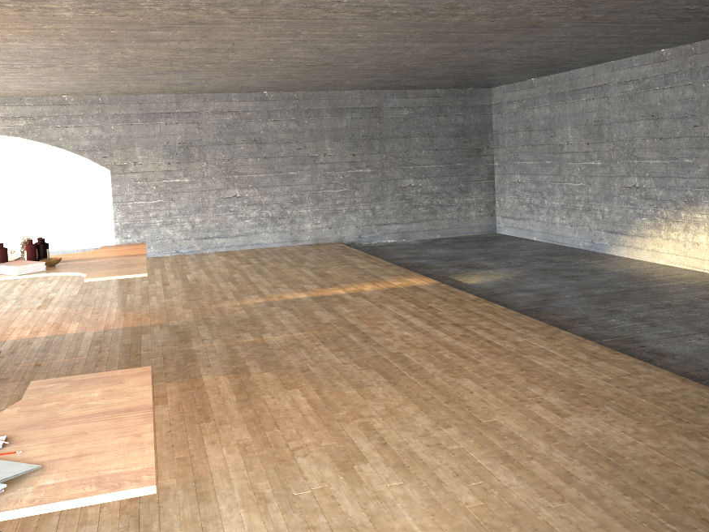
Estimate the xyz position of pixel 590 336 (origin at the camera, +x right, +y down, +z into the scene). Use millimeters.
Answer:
(1856, 548, 5675)

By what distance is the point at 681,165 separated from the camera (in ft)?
27.0

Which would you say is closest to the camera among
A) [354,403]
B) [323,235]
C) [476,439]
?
[476,439]

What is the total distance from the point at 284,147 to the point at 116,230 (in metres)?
2.91

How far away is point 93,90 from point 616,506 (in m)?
9.16

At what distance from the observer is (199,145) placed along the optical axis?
11.2 m

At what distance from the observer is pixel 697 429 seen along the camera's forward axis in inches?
141

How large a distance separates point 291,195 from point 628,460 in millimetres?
8969

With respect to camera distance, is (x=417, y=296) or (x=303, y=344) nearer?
(x=303, y=344)

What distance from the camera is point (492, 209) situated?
41.9 ft

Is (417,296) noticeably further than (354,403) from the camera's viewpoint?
Yes

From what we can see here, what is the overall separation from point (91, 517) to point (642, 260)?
305 inches

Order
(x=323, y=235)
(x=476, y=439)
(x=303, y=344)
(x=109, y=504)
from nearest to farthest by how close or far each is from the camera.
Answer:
(x=109, y=504)
(x=476, y=439)
(x=303, y=344)
(x=323, y=235)

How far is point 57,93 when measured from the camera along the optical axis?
10.2 metres

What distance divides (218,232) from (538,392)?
26.4 ft

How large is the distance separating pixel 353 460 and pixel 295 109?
29.1 feet

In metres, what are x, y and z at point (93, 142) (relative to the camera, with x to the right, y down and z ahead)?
(-3.94, -1.87, 10.77)

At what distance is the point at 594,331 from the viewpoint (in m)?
5.81

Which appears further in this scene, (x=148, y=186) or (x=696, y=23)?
(x=148, y=186)

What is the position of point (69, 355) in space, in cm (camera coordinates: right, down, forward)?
(-218, 68, 562)

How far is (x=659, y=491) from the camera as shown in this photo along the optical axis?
118 inches

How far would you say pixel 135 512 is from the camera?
3070 millimetres

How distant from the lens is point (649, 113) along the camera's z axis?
8.64 meters
